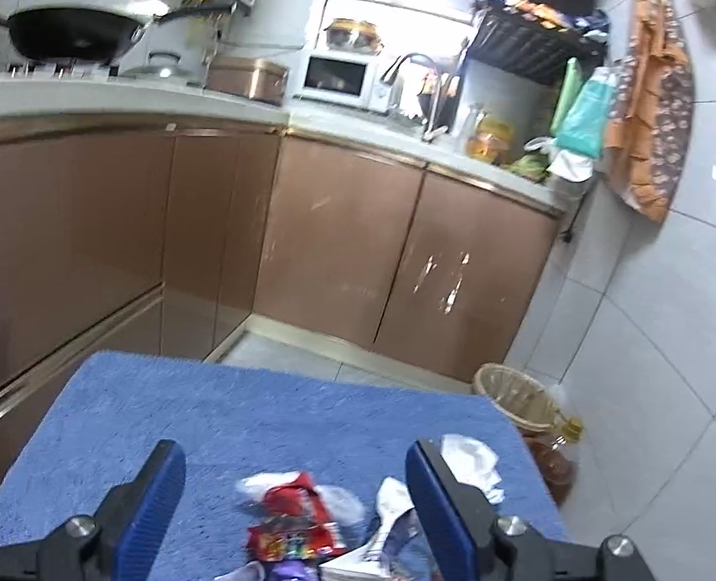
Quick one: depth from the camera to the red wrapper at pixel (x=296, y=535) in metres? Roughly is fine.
Seen from the camera, the red wrapper at pixel (x=296, y=535) lies at a depth of 0.25 meters.
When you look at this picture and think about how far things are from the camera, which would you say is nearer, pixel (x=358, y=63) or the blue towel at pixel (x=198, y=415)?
In this photo, of pixel (x=358, y=63) and the blue towel at pixel (x=198, y=415), the one closer to the camera is the blue towel at pixel (x=198, y=415).
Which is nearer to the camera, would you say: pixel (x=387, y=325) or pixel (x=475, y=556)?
Pixel (x=387, y=325) and pixel (x=475, y=556) differ in depth, and the closer of them is pixel (x=475, y=556).
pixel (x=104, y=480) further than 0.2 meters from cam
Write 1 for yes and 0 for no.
1
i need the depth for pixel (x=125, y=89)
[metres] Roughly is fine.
The distance from the camera to pixel (x=125, y=89) is 0.45 meters.
